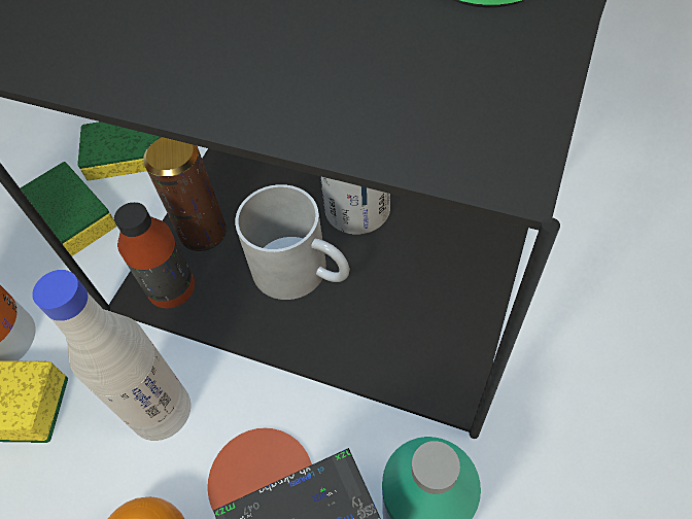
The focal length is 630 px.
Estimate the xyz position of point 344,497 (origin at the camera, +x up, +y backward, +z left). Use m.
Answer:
(-0.148, -0.392, 0.001)

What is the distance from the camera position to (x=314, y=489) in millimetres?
396

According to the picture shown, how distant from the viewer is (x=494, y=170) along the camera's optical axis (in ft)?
1.078

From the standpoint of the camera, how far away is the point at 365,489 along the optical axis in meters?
0.394

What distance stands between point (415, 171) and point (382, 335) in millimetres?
323

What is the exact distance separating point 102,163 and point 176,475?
1.260 ft

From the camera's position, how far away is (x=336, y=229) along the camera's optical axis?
70.5 centimetres

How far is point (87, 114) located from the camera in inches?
14.70

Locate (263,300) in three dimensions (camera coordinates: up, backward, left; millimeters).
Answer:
(-42, -660, 87)

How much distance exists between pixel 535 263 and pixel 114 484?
0.441m

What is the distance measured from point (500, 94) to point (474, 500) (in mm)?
266

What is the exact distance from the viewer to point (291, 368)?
2.023ft

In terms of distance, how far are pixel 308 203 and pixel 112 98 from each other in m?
0.274

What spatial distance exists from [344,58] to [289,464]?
0.362m

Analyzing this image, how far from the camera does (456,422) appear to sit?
579 millimetres

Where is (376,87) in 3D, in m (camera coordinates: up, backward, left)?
(0.100, -0.368, -0.018)

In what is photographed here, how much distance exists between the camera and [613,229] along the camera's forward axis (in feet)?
2.274

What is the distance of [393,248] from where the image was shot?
68.7 centimetres
